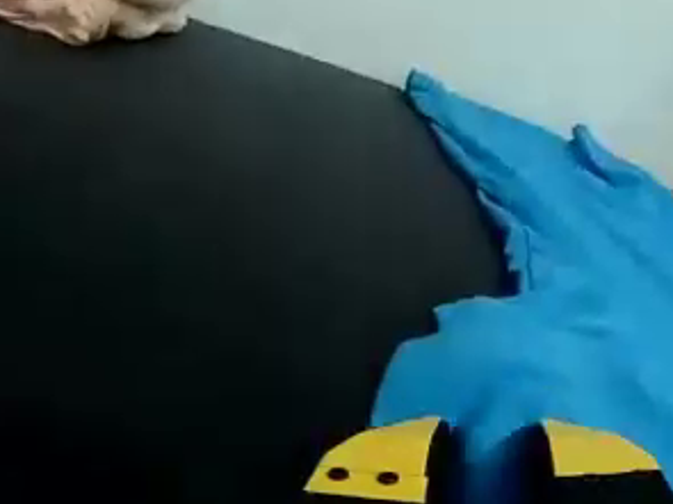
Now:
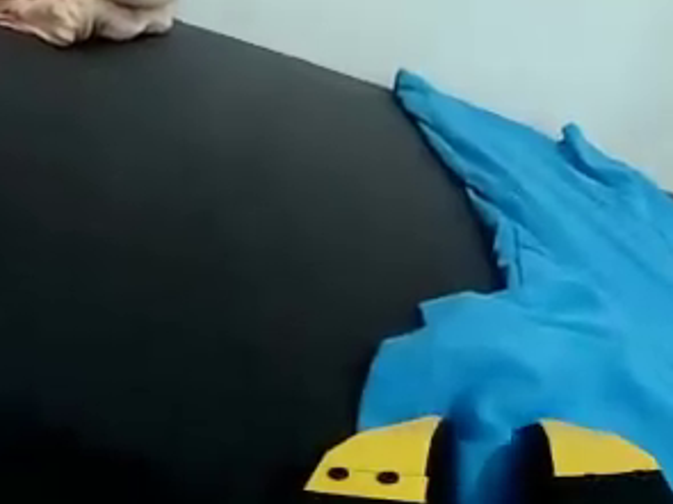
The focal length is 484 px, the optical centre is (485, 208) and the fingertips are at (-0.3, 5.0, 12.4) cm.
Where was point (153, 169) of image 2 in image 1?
[171, 178]
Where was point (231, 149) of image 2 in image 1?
[248, 155]
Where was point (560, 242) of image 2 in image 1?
[568, 245]
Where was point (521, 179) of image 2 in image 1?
[530, 180]
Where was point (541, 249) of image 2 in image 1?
[550, 252]
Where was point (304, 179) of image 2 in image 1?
[321, 186]
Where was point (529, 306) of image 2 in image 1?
[539, 310]
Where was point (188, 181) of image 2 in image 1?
[206, 190]
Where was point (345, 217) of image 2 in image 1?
[363, 227]
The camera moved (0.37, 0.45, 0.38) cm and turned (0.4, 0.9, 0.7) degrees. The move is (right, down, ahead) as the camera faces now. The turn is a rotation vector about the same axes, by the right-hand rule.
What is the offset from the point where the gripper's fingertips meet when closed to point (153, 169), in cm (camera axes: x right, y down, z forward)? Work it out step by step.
Same point in image 1: (171, 178)
Lens distortion: too large to triangulate
Depth by eye ≈ 17.2 cm
Right of the camera ≈ -14.2 cm
Down from the camera ≈ -1.7 cm
From the fingertips = (right, down, depth) - fingertips = (-14.2, -1.7, 17.2) - (-0.3, 5.0, 12.4) = (-13.9, -6.7, 4.8) cm
Between the fingers? no
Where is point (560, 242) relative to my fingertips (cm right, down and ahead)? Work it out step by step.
Same point in image 1: (568, 245)
Lens distortion: small
Corrected for the turn = (568, 245) rotated by (-0.4, -0.9, -0.7) degrees = (561, 247)
Parallax in y = 247 - 242 = 5 px, too small to triangulate
Depth by eye ≈ 29.3 cm
Right of the camera = (x - centre x) × depth / focal length = (560 - 485) × 29.3 / 484 = 4.5 cm
Down from the camera = (y - centre y) × depth / focal length = (242 - 208) × 29.3 / 484 = 2.1 cm
From the fingertips = (right, down, depth) - fingertips = (4.5, 2.1, 29.3) - (-0.3, 5.0, 12.4) = (4.8, -2.9, 16.9) cm
Between the fingers? no
